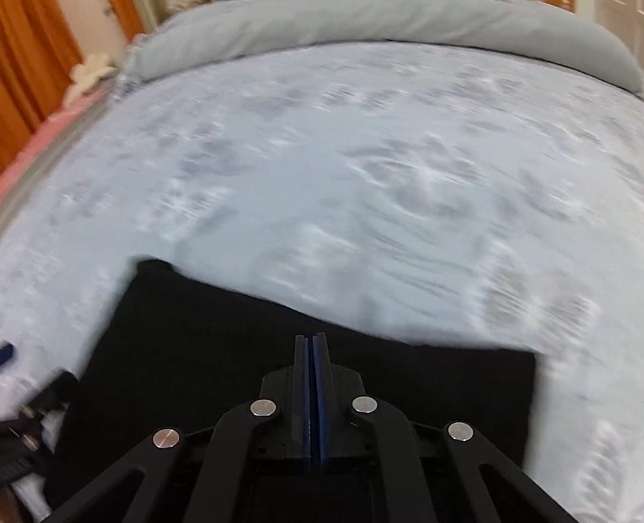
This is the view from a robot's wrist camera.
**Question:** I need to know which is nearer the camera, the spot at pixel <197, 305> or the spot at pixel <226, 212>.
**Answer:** It looks like the spot at pixel <197, 305> is nearer.

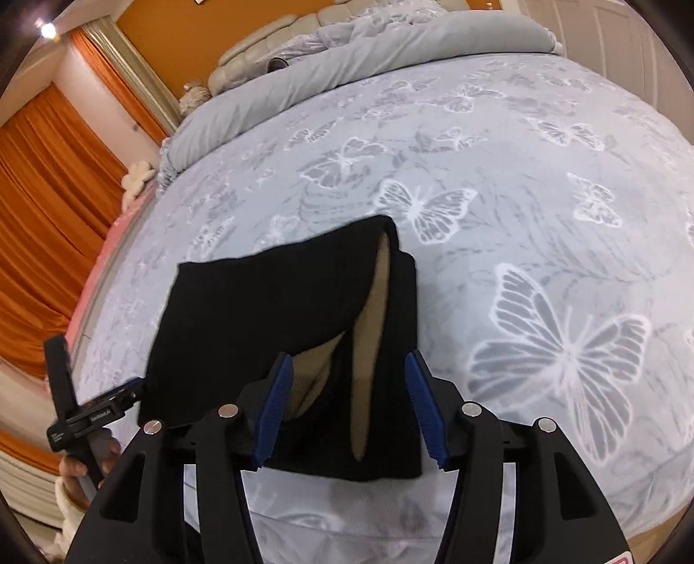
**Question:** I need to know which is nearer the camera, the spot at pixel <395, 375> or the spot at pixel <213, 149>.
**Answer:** It looks like the spot at pixel <395, 375> is nearer.

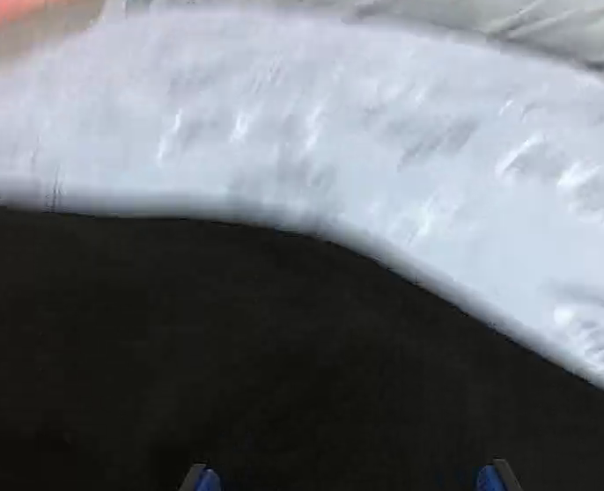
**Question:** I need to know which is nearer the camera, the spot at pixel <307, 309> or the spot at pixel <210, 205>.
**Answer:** It looks like the spot at pixel <307, 309> is nearer.

